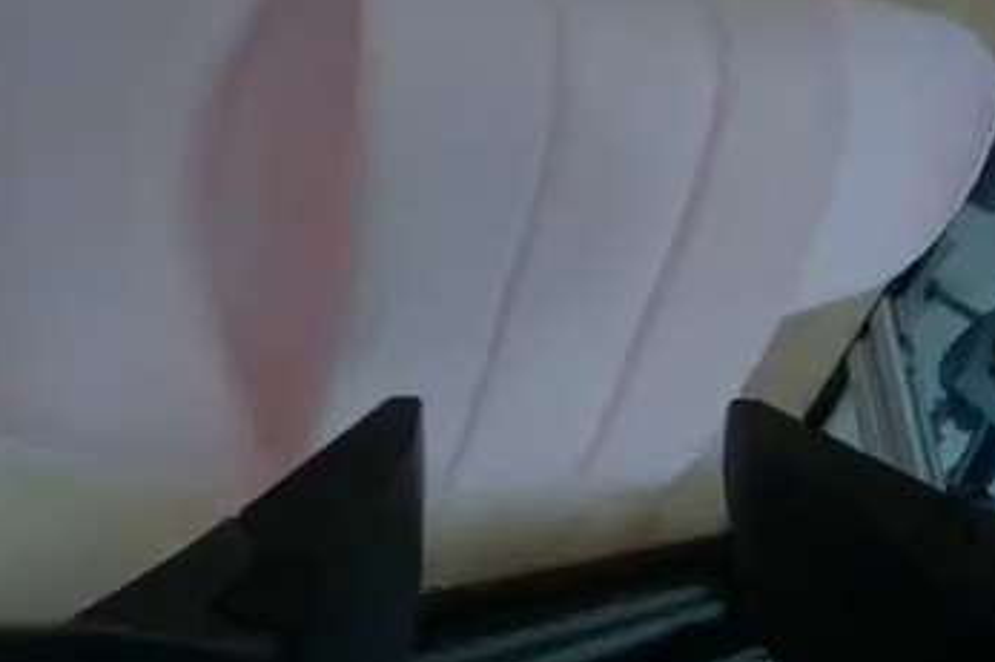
[INFO] the light pink slide at 434,156 side relative to gripper (left/right): left
[INFO] end effector to the light pink slide at 434,156 axial: 1.9 centimeters
[INFO] the light pink slide at 434,156 height off gripper centerline, wrist view: up 3.1 centimeters
